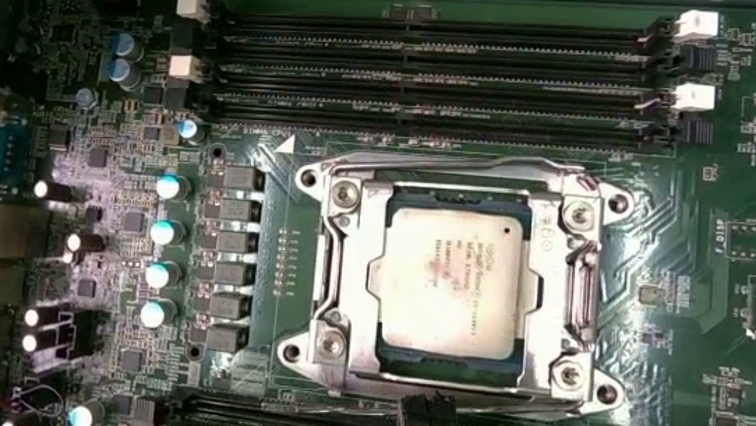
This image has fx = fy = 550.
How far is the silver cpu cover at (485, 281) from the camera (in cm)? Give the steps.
Real size ≈ 8.2 cm
Edge pixels: (317, 264), (598, 294)
Size in pixels = √((598 − 317)² + (294 − 264)²) = 283 px
Depth = focal length × real size / size in pixels = 550 × 8.2 / 283 = 15.9 cm
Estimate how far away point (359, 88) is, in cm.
17.9
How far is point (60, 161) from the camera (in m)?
0.195
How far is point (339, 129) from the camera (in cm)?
17.9
